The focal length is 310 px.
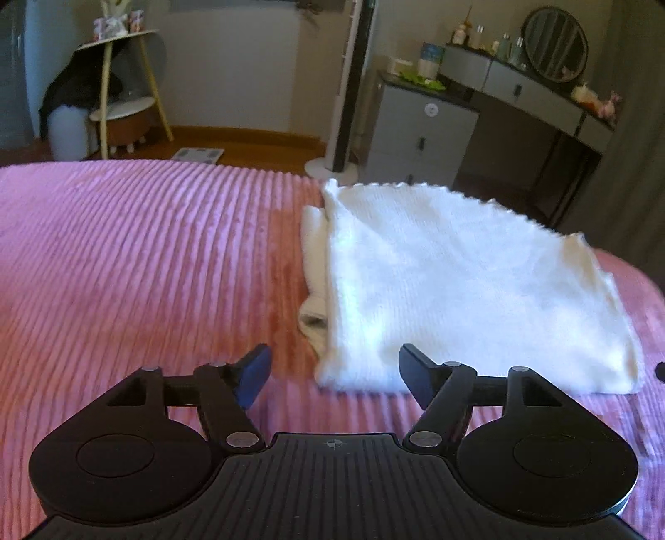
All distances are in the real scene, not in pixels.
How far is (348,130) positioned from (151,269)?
128.4 cm

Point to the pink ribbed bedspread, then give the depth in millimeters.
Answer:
(146, 258), 252 millimeters

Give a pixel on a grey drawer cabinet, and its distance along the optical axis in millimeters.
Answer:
(420, 137), 1154 millimeters

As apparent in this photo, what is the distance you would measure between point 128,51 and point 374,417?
1987 millimetres

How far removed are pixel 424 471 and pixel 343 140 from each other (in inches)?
57.83

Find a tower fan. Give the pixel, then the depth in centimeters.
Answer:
[349, 92], 119.1 centimeters

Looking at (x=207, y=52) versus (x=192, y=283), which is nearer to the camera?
(x=192, y=283)

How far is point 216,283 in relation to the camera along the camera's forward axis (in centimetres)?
24.7

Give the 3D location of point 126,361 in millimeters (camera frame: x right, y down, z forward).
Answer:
(-149, 61, 184)

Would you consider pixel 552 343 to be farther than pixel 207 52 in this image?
No

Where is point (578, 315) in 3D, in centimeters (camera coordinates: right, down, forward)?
(30.2, 4.8, 30.1)

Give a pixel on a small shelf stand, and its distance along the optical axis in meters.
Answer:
[104,97], 0.988 meters

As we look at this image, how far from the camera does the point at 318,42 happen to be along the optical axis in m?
1.25

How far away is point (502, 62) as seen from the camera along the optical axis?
0.89m

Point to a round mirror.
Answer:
(555, 46)

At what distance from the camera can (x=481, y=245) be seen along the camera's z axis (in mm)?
359

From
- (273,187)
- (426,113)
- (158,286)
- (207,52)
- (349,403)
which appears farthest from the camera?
(207,52)

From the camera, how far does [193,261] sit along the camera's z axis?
258 millimetres

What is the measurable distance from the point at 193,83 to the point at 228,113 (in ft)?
0.91

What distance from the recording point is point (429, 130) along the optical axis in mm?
1126

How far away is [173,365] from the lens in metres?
0.19

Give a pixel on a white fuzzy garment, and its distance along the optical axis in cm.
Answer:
(457, 287), 29.7 cm

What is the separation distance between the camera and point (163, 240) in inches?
10.66
